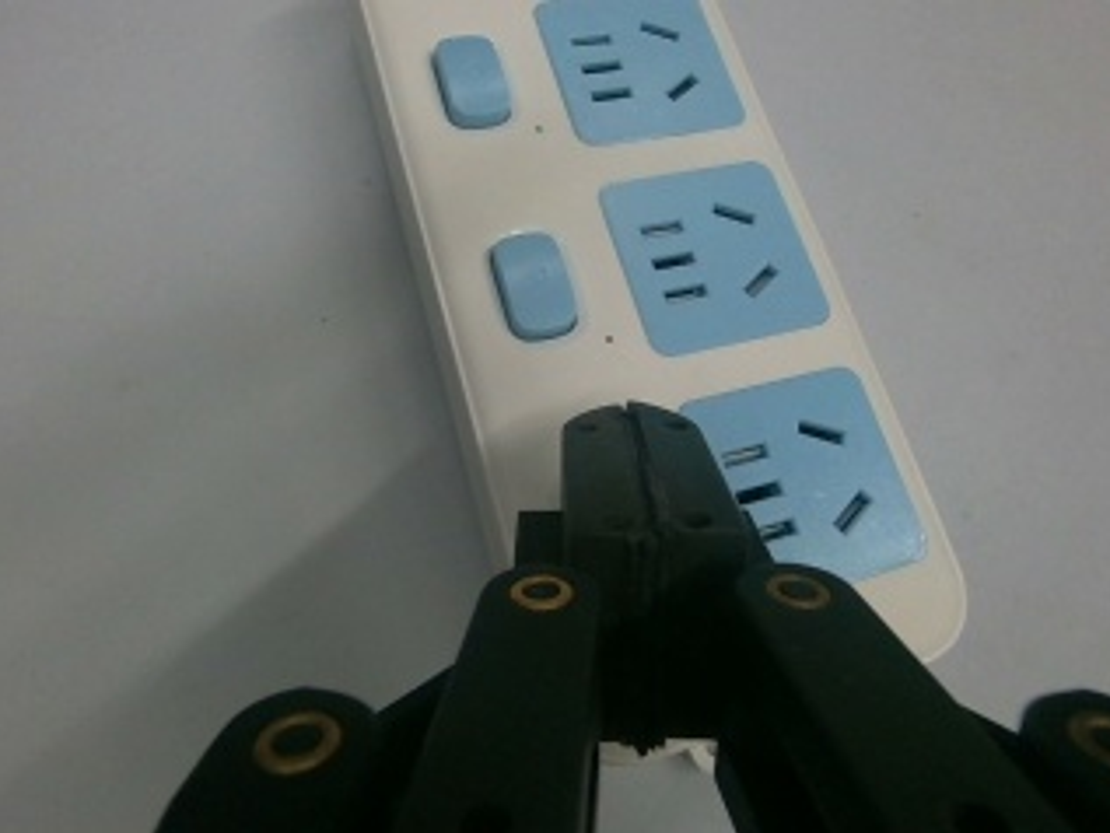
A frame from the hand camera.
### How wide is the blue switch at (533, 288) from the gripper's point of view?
12mm

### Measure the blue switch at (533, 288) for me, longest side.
19mm

